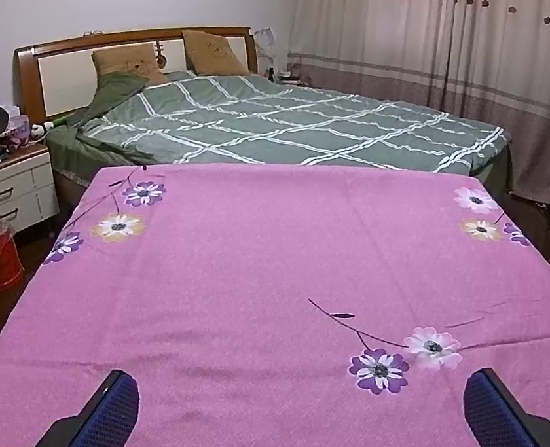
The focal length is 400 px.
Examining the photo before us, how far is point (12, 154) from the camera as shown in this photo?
1.689 m

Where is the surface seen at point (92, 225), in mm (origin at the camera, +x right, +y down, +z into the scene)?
(-239, -2, 493)

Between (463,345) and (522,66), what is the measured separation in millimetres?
3005

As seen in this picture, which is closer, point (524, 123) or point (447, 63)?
point (524, 123)

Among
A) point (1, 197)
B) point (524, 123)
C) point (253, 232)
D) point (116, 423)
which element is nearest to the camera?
point (116, 423)

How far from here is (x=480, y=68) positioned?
2.666 meters

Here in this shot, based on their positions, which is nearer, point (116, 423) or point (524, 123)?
point (116, 423)

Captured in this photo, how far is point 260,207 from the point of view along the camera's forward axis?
1.774 feet

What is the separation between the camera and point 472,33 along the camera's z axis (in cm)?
261.1

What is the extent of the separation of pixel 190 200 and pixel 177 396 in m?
0.332

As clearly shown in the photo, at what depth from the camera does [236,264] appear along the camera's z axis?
42.3 centimetres

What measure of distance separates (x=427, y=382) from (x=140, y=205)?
16.85 inches

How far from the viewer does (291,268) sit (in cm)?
41.6

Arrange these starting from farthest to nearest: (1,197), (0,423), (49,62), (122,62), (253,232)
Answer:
(122,62) > (49,62) > (1,197) > (253,232) > (0,423)

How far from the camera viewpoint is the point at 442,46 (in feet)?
9.184

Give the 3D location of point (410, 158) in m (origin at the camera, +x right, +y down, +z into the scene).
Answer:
(0.473, -0.237, 1.354)

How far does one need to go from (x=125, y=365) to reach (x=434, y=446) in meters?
0.237

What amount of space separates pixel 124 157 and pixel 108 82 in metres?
0.882

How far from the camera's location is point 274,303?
0.365m

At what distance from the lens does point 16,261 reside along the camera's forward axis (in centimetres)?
159.7

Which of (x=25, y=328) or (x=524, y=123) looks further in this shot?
(x=524, y=123)

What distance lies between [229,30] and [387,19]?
1.298 m

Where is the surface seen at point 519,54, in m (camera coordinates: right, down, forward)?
(1.790, -1.322, 2.429)
